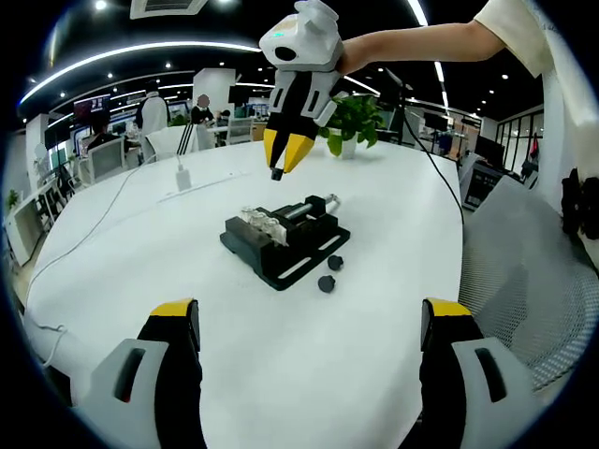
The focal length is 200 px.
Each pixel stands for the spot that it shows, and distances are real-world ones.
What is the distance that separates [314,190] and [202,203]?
0.259 meters

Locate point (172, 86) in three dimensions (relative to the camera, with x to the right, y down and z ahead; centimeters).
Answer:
(-405.4, -397.1, 398.3)

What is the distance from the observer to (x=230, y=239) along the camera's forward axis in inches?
9.47

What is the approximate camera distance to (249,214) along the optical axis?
0.241m

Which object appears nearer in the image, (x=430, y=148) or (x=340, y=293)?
(x=340, y=293)

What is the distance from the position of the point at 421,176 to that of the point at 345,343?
75.4cm

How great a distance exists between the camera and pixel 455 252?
267mm

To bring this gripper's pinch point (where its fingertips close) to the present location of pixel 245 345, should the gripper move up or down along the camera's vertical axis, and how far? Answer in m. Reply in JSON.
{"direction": "down", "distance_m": 0.054}

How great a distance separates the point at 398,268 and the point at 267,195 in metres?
0.302

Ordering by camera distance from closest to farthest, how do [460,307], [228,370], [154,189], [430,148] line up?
[460,307], [228,370], [154,189], [430,148]

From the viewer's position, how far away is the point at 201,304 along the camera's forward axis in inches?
6.78

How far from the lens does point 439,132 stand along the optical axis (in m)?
3.707

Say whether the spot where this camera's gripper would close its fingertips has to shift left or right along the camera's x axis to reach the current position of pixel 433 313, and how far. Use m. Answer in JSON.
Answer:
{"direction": "right", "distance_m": 0.064}

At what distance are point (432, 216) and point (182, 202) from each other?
0.560m

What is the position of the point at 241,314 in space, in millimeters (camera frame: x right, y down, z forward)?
(-64, 95, 169)

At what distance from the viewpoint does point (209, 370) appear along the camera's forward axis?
0.365 ft

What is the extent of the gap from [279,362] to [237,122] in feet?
10.949

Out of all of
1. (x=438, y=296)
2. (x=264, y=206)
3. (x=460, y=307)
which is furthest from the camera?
(x=264, y=206)

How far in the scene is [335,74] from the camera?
17.2 cm

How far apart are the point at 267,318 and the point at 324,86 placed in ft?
0.802

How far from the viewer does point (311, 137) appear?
206 mm

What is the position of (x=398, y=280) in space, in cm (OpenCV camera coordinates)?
(11.4, 7.8, 21.8)

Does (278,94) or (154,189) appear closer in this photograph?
(278,94)

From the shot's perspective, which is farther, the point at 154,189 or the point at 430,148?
the point at 430,148

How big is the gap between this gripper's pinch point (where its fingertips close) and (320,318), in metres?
0.070

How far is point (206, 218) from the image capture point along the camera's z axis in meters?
0.327

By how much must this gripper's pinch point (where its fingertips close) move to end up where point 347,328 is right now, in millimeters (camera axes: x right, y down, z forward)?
(36, 47, 47)
